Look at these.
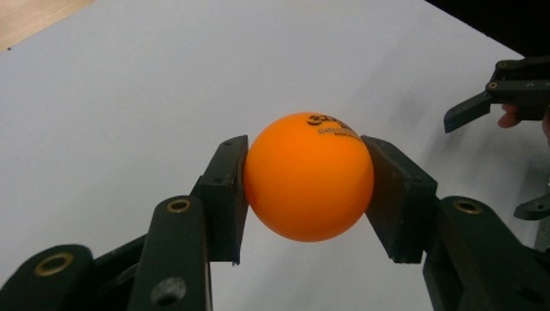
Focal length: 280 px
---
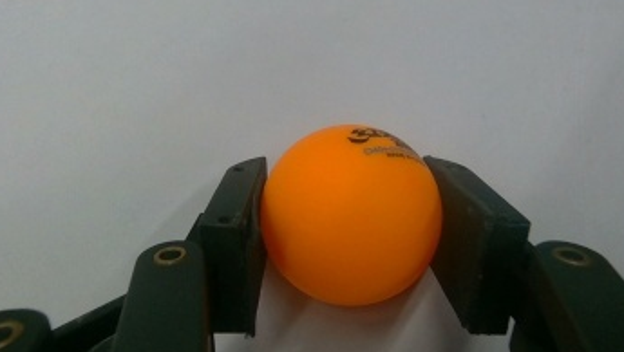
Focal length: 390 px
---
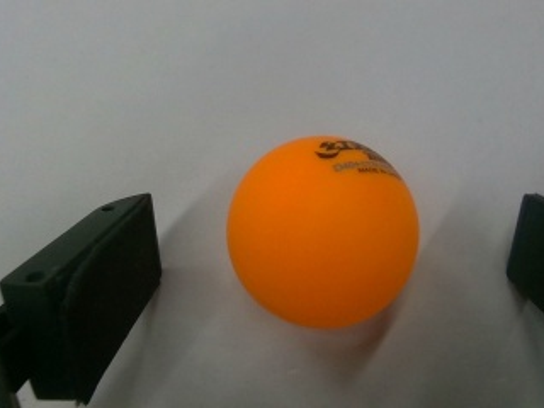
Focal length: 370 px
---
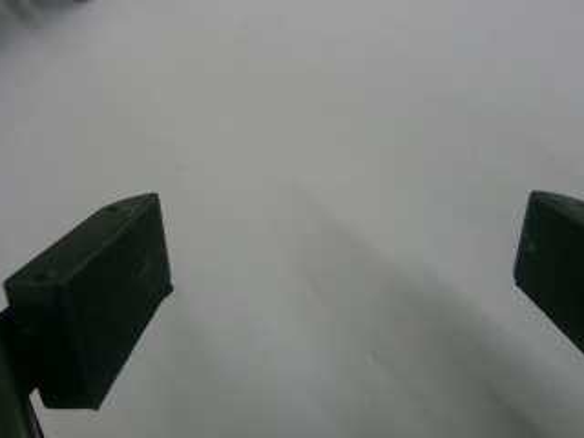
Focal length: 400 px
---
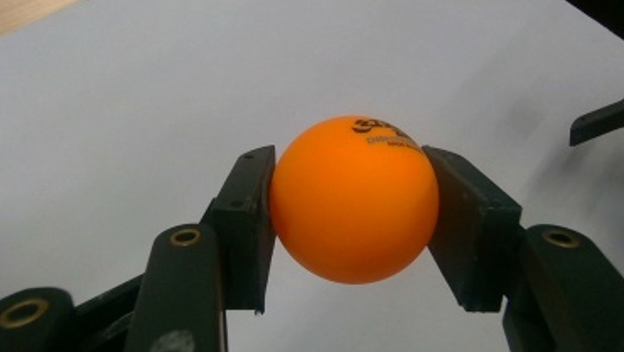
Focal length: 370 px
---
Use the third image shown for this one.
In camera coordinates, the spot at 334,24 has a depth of 13.2cm.
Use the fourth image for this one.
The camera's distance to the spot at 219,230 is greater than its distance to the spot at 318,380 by 4.1cm.
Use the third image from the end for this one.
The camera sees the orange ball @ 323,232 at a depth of 6.4cm.
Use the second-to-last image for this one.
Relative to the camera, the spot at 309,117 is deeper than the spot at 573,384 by 7.9cm.
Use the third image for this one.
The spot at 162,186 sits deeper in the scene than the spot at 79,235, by 3.8cm.
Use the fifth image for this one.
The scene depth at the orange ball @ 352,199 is 7.9cm.
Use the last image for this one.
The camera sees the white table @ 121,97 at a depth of 26.9cm.
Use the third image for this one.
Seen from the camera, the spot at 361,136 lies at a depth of 11.1cm.
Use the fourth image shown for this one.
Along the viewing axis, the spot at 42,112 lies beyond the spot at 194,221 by 7.6cm.
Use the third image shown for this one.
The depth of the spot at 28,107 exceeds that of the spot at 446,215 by 2.6cm.
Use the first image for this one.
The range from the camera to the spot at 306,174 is 7.8cm.
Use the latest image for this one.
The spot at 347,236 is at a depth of 8.0cm.
